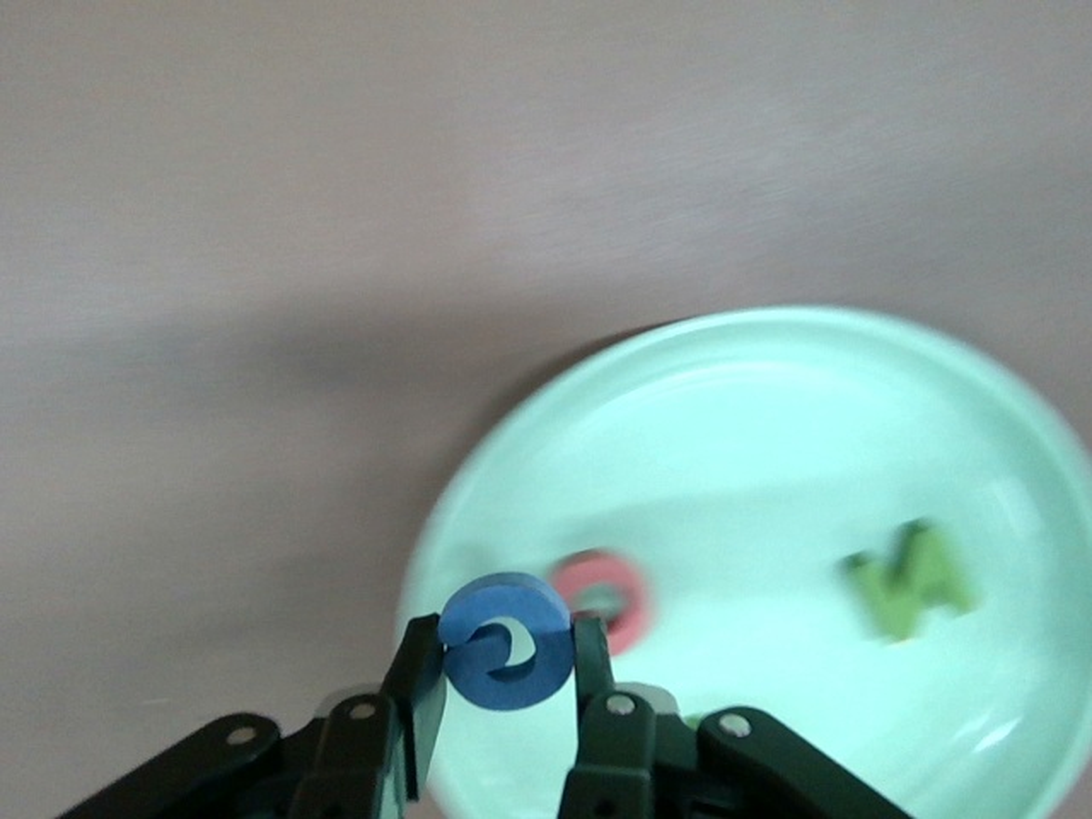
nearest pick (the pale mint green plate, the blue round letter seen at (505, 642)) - The blue round letter.
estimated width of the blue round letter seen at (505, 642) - 3 cm.
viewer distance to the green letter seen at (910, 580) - 20 cm.
